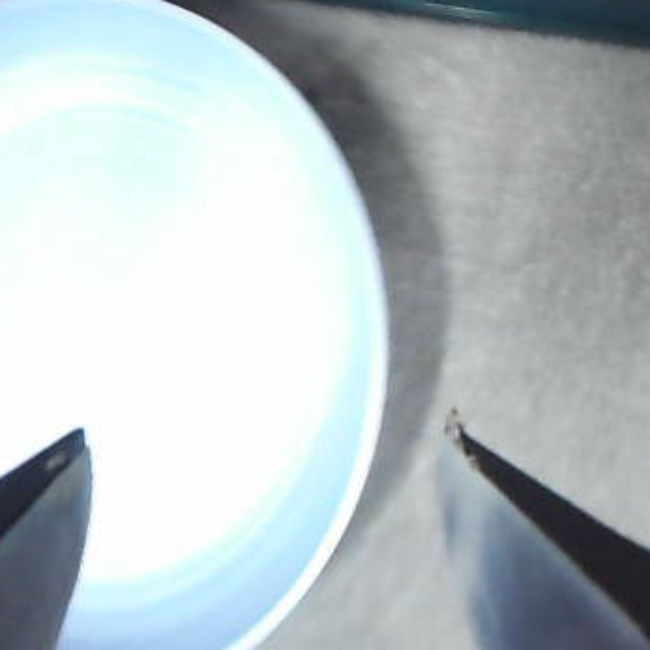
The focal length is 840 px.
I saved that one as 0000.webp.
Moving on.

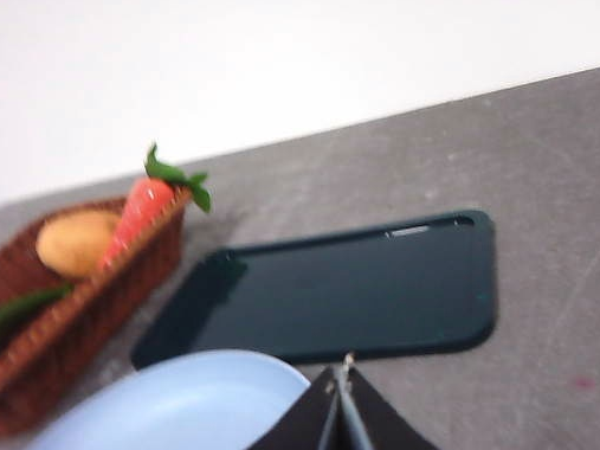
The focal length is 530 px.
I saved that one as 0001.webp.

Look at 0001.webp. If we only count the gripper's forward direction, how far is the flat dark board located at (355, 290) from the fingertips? Close to 24.9cm.
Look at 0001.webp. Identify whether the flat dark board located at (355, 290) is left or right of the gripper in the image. Right, as far as I can tell.
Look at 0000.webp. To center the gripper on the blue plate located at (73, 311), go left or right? Left, as far as I can tell.
